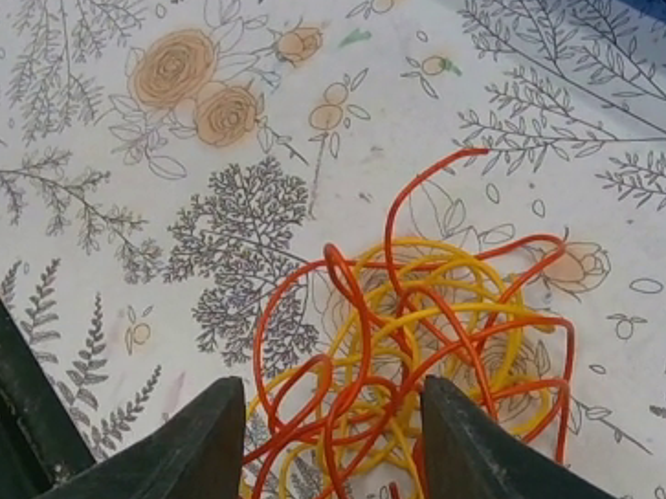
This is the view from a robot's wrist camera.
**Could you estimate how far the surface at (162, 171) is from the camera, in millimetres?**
about 283 millimetres

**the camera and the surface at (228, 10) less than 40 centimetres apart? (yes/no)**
yes

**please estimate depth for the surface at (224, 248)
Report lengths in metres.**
about 0.257 metres

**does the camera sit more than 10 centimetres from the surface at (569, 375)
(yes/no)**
yes

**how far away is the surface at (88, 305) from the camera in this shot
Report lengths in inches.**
about 10.6 inches

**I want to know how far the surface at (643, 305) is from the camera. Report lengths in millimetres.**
about 198 millimetres

